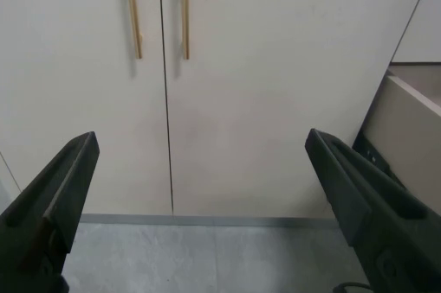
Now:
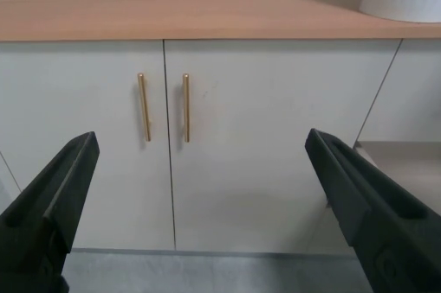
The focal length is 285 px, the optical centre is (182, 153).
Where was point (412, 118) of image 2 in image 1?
out of view
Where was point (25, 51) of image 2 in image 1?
out of view
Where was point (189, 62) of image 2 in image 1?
out of view
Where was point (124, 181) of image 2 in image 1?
[112, 123]
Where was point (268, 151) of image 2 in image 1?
[282, 79]
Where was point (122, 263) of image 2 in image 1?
[113, 233]
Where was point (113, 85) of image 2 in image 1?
out of view
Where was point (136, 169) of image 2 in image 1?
[126, 106]
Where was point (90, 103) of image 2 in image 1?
[68, 10]
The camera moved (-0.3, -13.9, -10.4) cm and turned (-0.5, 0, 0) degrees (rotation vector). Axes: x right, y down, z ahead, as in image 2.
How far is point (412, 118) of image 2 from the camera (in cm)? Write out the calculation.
Match in image 1: out of view, so can't triangulate
Estimated depth ≈ 56.2 cm
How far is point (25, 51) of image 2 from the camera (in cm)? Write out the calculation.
Match in image 1: out of view, so can't triangulate
Estimated depth ≈ 49.9 cm
